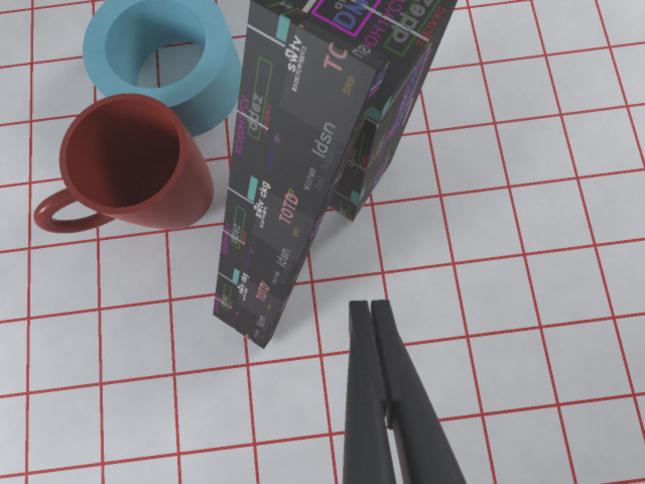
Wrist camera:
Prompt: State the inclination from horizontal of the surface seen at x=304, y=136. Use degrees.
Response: 57 deg

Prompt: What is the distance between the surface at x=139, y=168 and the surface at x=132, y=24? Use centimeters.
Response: 11.5 cm

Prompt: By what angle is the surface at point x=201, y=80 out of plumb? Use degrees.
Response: 90 deg

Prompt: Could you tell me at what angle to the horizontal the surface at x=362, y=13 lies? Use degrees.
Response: 0 deg

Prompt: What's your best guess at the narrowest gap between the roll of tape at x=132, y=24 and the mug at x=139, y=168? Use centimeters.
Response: 0.8 cm

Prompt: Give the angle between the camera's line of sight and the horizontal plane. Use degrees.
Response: 80 deg

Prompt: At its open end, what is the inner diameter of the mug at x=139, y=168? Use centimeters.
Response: 7.1 cm

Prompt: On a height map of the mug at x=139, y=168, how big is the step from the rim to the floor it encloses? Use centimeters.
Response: 7.8 cm

